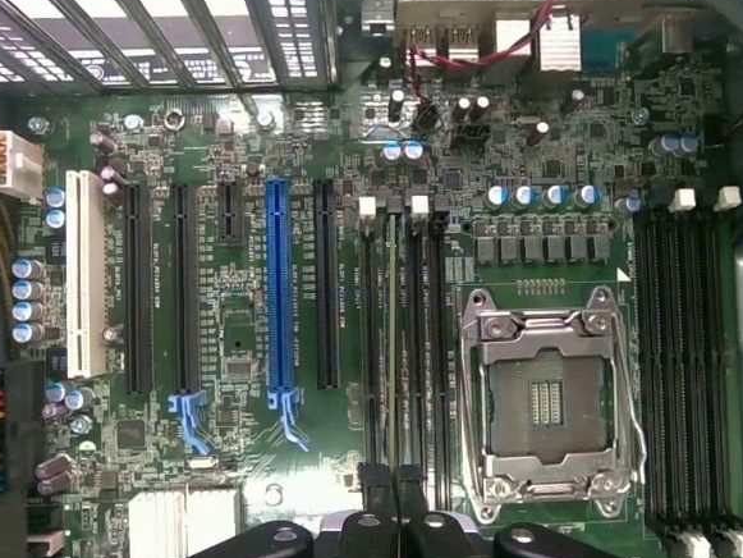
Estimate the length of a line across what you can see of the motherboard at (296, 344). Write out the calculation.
True size ~ 31.5 cm
Edge pixels: (28, 358), (733, 323)
Size in pixels = sqrt((733 - 28)**2 + (358 - 323)**2) = 706 px
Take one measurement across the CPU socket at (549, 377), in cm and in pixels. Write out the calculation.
True size ~ 8.3 cm
Edge pixels: (547, 309), (555, 499)
Size in pixels = sqrt((555 - 547)**2 + (499 - 309)**2) = 190 px
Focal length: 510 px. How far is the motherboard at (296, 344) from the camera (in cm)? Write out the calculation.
Depth = focal length * true size / size in pixels = 510 * 31.5 / 706 = 22.8 cm
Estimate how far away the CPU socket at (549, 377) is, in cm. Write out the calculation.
Depth = focal length * true size / size in pixels = 510 * 8.3 / 190 = 22.3 cm
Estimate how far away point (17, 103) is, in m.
0.221
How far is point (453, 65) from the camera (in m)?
0.212
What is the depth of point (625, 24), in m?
0.211
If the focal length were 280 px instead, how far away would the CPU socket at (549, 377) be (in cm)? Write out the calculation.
Depth = focal length * true size / size in pixels = 280 * 8.3 / 190 = 12.2 cm
